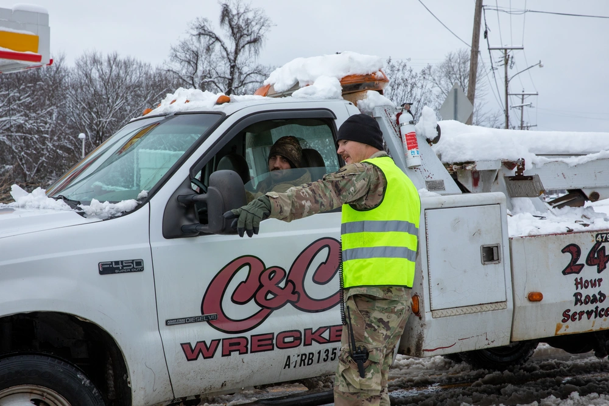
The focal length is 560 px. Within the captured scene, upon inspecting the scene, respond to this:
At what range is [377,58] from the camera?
392cm

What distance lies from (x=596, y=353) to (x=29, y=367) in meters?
4.08

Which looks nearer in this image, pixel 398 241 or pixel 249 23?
pixel 398 241

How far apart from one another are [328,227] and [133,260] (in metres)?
1.14

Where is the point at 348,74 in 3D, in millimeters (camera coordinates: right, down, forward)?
(303, -894, 3887)

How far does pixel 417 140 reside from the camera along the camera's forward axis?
394 cm

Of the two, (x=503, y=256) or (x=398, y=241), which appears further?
(x=503, y=256)

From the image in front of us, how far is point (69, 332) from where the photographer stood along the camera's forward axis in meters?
2.93

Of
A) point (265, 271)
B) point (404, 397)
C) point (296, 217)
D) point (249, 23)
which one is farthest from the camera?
point (249, 23)

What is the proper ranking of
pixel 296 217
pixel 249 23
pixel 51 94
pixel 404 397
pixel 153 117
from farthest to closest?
pixel 51 94 > pixel 249 23 > pixel 404 397 > pixel 153 117 > pixel 296 217

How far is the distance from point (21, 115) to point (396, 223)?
2936 centimetres

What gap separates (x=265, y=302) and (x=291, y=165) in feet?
2.84

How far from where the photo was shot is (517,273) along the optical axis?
3.59 m

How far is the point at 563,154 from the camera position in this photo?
4406 millimetres

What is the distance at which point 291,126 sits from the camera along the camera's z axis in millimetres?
3508

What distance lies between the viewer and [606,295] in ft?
12.7

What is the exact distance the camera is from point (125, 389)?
9.50 feet

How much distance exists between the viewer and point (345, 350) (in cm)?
275

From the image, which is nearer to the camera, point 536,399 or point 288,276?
point 288,276

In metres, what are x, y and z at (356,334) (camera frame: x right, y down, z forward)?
(0.26, 0.64, 2.74)

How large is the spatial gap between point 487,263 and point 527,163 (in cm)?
113

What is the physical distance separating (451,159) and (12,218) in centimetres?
293

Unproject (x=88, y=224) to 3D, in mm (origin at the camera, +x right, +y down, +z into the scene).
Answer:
(-1070, 108, 2762)
